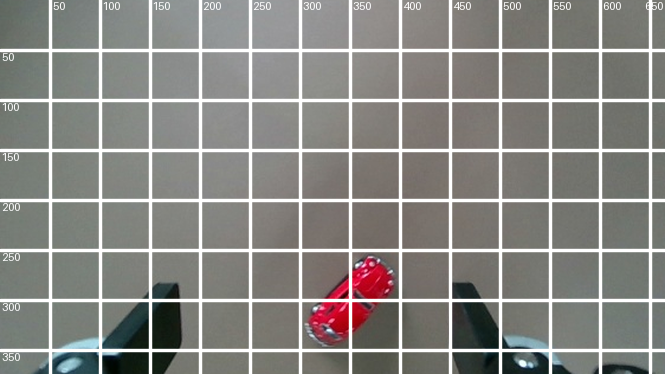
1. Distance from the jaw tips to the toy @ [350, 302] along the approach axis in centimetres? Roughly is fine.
32
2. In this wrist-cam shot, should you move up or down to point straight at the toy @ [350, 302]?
down
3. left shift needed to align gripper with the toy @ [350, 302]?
Nope.
